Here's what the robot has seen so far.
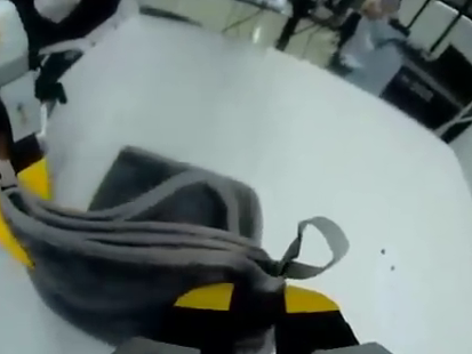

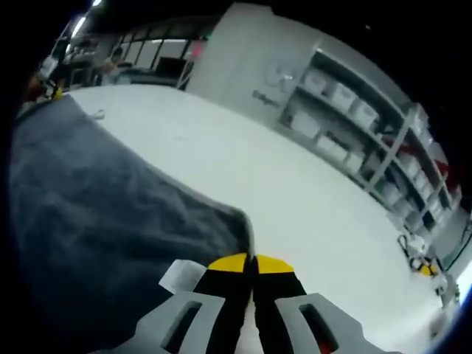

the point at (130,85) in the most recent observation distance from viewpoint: 0.522 m.
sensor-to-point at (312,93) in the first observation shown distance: 0.490 m.
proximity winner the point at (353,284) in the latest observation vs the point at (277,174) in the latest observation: The point at (353,284) in the latest observation.
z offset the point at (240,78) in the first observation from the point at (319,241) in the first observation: 0.138 m.
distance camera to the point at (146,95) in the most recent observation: 0.422 m.
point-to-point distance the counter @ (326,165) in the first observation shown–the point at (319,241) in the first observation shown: 0.138 m.
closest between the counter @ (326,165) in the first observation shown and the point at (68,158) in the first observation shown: The point at (68,158) in the first observation shown.
